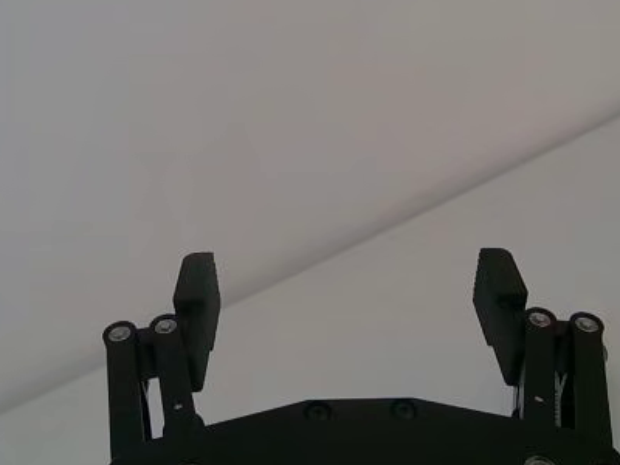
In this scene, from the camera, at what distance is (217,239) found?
0.397 metres

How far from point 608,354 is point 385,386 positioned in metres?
0.111

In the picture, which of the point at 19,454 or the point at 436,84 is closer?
the point at 19,454

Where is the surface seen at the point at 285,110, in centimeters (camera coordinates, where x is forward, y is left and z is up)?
(38.0, 1.5, 7.6)

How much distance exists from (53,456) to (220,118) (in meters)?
0.199

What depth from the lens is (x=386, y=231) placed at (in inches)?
16.21

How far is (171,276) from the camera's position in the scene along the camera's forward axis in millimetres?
393

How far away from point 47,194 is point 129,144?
0.051m

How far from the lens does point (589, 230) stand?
38.0 cm

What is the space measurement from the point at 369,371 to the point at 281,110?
167 millimetres

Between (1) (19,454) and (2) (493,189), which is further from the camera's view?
(2) (493,189)

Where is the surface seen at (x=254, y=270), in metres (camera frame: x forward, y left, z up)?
(0.422, 0.037, -0.026)

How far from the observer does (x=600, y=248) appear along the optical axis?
0.365 meters

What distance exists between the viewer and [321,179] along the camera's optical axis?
418mm

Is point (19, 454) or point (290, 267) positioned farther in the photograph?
point (290, 267)

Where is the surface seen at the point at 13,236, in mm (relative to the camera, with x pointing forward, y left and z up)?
(330, 159, -2)

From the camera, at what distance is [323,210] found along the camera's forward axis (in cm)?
43.0

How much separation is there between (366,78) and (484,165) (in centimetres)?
14.6

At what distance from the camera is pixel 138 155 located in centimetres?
34.5

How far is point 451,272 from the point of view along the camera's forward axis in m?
0.368

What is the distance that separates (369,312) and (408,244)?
0.068 meters
